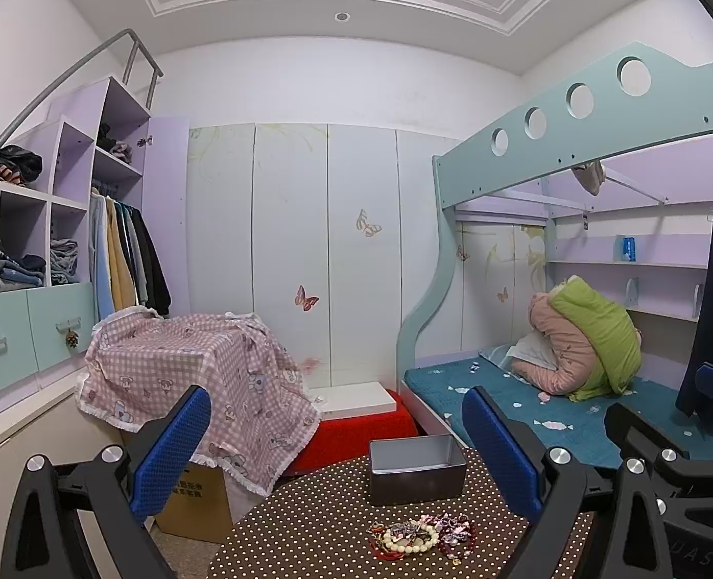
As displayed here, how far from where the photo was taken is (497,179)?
3.857 ft

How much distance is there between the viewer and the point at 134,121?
1.211m

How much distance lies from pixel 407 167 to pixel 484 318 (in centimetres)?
102.7

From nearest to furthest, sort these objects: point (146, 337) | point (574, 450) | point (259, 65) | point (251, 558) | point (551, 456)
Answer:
1. point (551, 456)
2. point (251, 558)
3. point (574, 450)
4. point (146, 337)
5. point (259, 65)

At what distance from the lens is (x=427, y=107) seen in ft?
5.603

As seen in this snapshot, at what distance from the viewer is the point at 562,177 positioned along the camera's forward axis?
5.637 ft

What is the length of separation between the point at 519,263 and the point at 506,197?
2.172 ft

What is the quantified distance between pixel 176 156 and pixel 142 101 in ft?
1.617

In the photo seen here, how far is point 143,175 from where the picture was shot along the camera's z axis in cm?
129.0

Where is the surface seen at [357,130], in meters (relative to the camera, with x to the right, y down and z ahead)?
(0.018, -0.901, 1.623)

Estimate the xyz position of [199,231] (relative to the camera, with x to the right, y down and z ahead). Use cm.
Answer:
(-81.1, -31.3, 147.5)

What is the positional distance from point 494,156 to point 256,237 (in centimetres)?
120.8

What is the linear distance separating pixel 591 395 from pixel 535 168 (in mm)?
1042

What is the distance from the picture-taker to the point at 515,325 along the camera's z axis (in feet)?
6.238

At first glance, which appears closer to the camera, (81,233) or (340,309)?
(81,233)

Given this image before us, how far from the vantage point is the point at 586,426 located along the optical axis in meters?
0.904

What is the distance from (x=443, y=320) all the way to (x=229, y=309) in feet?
3.933

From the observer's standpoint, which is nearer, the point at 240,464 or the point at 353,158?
the point at 240,464

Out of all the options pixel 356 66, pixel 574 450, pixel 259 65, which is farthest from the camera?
pixel 356 66

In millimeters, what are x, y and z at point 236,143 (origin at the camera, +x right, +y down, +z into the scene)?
(-639, -800, 1483)

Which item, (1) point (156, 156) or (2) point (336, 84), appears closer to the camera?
(1) point (156, 156)

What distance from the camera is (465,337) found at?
72.03 inches

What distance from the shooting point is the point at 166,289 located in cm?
129.9
